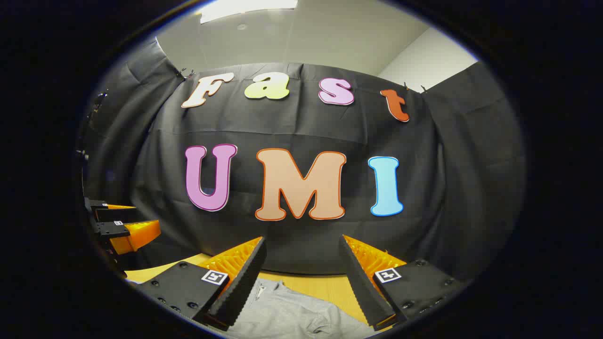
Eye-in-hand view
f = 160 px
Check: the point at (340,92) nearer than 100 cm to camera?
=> yes
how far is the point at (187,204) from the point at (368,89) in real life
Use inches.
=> I'd say 49.4 in.
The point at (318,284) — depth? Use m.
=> Roughly 0.468 m.
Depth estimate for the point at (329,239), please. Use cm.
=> About 56.4 cm from the camera.
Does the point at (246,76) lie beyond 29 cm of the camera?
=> yes
